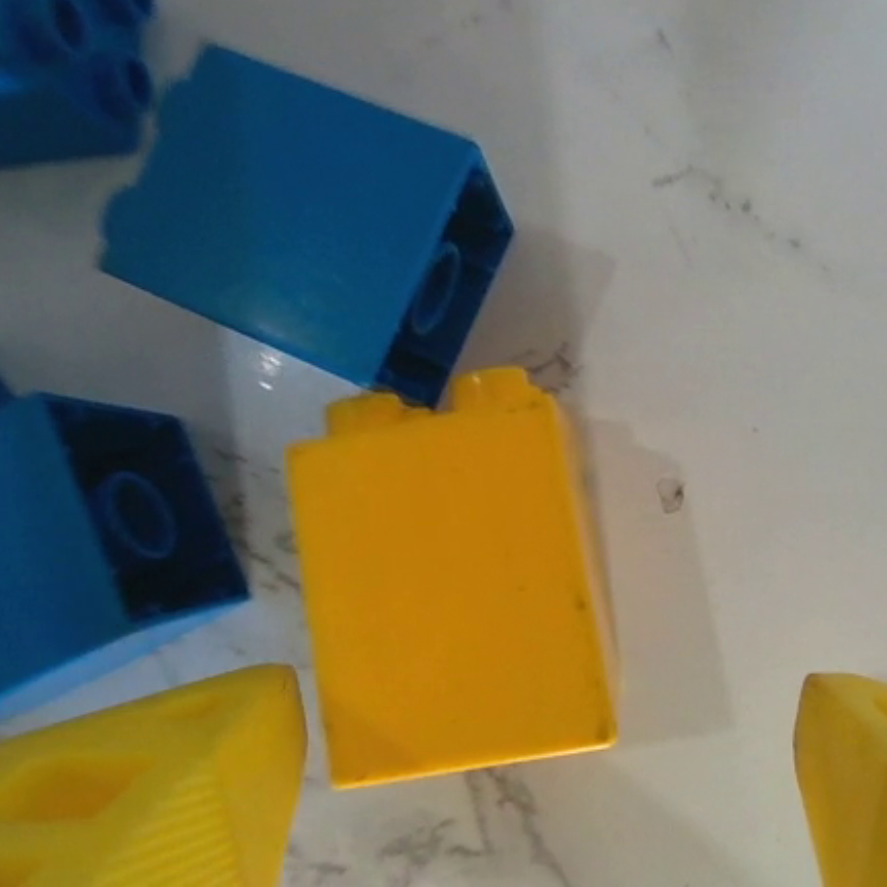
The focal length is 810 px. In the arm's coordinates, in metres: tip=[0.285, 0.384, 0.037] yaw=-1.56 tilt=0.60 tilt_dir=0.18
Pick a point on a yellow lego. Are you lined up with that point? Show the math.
Yellow lego: at (456, 604)
Where the gripper would land if it went straight down: (550, 712)
Gap right in the picture ≈ -0.010 m
Gap up in the picture ≈ 0.012 m
Picture right, in the arm's axes = (cos(yaw), sin(yaw)) = (cos(-1.56), sin(-1.56)) = (0.011, -1.000)
Picture up, in the arm's axes = (-sin(yaw), cos(yaw)) = (1.000, 0.011)
Move = gap right × picture right + gap up × picture up = -0.010 × (0.011, -1.000) + 0.012 × (1.000, 0.011) = (0.012, 0.010) m
Goal = tip + move = (0.285, 0.384) + (0.012, 0.010) = (0.297, 0.394) m
Length of the move = √(0.012² + 0.010²) = 0.016 m
Lined up (within 0.02 m)? 0.016 < 0.02, so yes
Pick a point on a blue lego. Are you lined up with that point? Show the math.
Blue lego: at (329, 224)
Where the gripper would land if it went straight down: (550, 712)
Gap right in the picture ≈ -0.025 m
Gap up in the picture ≈ 0.055 m
Picture right, in the arm's axes = (cos(yaw), sin(yaw)) = (cos(-1.56), sin(-1.56)) = (0.011, -1.000)
Picture up, in the arm's axes = (-sin(yaw), cos(yaw)) = (1.000, 0.011)
Move = gap right × picture right + gap up × picture up = -0.025 × (0.011, -1.000) + 0.055 × (1.000, 0.011) = (0.055, 0.026) m
Goal = tip + move = (0.285, 0.384) + (0.055, 0.026) = (0.340, 0.410) m
Length of the move = √(0.055² + 0.026²) = 0.061 m
Lined up (within 0.02 m)? 0.061 ≥ 0.02, so no
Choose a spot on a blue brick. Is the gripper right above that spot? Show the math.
Blue brick: at (56, 536)
Where the gripper would land if it went straight down: (550, 712)
Gap right in the picture ≈ -0.057 m
Gap up in the picture ≈ 0.020 m
Picture right, in the arm's axes = (cos(yaw), sin(yaw)) = (cos(-1.56), sin(-1.56)) = (0.011, -1.000)
Picture up, in the arm's axes = (-sin(yaw), cos(yaw)) = (1.000, 0.011)
Move = gap right × picture right + gap up × picture up = -0.057 × (0.011, -1.000) + 0.020 × (1.000, 0.011) = (0.019, 0.057) m
Goal = tip + move = (0.285, 0.384) + (0.019, 0.057) = (0.304, 0.441) m
Length of the move = √(0.019² + 0.057²) = 0.060 m
Lined up (within 0.02 m)? 0.060 ≥ 0.02, so no
